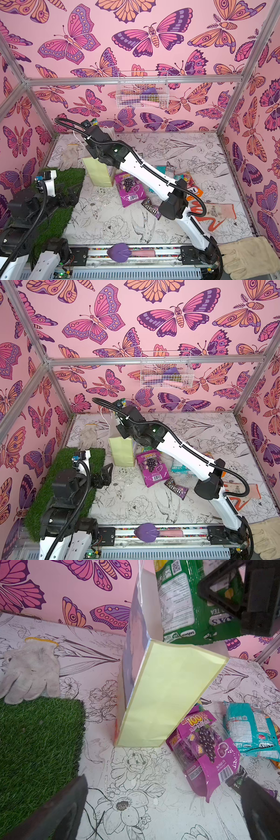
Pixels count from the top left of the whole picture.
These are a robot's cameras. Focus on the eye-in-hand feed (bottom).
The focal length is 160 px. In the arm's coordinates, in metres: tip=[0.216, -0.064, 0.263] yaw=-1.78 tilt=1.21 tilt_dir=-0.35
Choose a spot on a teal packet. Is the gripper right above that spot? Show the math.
Teal packet: at (250, 727)
Spot straight below the gripper: (113, 825)
Offset right in the image ≈ 0.342 m
Offset up in the image ≈ 0.211 m
Image right, in the arm's axes = (cos(yaw), sin(yaw)) = (cos(-1.78), sin(-1.78)) = (-0.208, -0.978)
Image up, in the arm's axes = (-sin(yaw), cos(yaw)) = (0.978, -0.208)
Move = offset right · image right + offset up · image up = 0.342 · (-0.208, -0.978) + 0.211 · (0.978, -0.208) = (0.135, -0.378) m
Goal = tip + move = (0.216, -0.064) + (0.135, -0.378) = (0.351, -0.442) m
Length of the move = √(0.135² + (-0.378)²) = 0.401 m
Lined up (within 0.02 m)? 0.401 ≥ 0.02, so no
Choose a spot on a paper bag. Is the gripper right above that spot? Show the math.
Paper bag: at (166, 695)
Spot straight below the gripper: (113, 825)
Offset right in the image ≈ 0.031 m
Offset up in the image ≈ 0.130 m
Image right, in the arm's axes = (cos(yaw), sin(yaw)) = (cos(-1.78), sin(-1.78)) = (-0.208, -0.978)
Image up, in the arm's axes = (-sin(yaw), cos(yaw)) = (0.978, -0.208)
Move = offset right · image right + offset up · image up = 0.031 · (-0.208, -0.978) + 0.130 · (0.978, -0.208) = (0.121, -0.057) m
Goal = tip + move = (0.216, -0.064) + (0.121, -0.057) = (0.337, -0.121) m
Length of the move = √(0.121² + (-0.057)²) = 0.134 m
Lined up (within 0.02 m)? 0.134 ≥ 0.02, so no
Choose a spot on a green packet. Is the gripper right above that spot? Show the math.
Green packet: at (184, 601)
Spot straight below the gripper: (113, 825)
Offset right in the image ≈ 0.023 m
Offset up in the image ≈ 0.200 m
Image right, in the arm's axes = (cos(yaw), sin(yaw)) = (cos(-1.78), sin(-1.78)) = (-0.208, -0.978)
Image up, in the arm's axes = (-sin(yaw), cos(yaw)) = (0.978, -0.208)
Move = offset right · image right + offset up · image up = 0.023 · (-0.208, -0.978) + 0.200 · (0.978, -0.208) = (0.191, -0.064) m
Goal = tip + move = (0.216, -0.064) + (0.191, -0.064) = (0.407, -0.128) m
Length of the move = √(0.191² + (-0.064)²) = 0.201 m
Lined up (within 0.02 m)? 0.201 ≥ 0.02, so no
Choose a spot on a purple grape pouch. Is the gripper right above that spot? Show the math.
Purple grape pouch: at (204, 751)
Spot straight below the gripper: (113, 825)
Offset right in the image ≈ 0.169 m
Offset up in the image ≈ 0.119 m
Image right, in the arm's axes = (cos(yaw), sin(yaw)) = (cos(-1.78), sin(-1.78)) = (-0.208, -0.978)
Image up, in the arm's axes = (-sin(yaw), cos(yaw)) = (0.978, -0.208)
Move = offset right · image right + offset up · image up = 0.169 · (-0.208, -0.978) + 0.119 · (0.978, -0.208) = (0.081, -0.190) m
Goal = tip + move = (0.216, -0.064) + (0.081, -0.190) = (0.297, -0.254) m
Length of the move = √(0.081² + (-0.190)²) = 0.207 m
Lined up (within 0.02 m)? 0.207 ≥ 0.02, so no
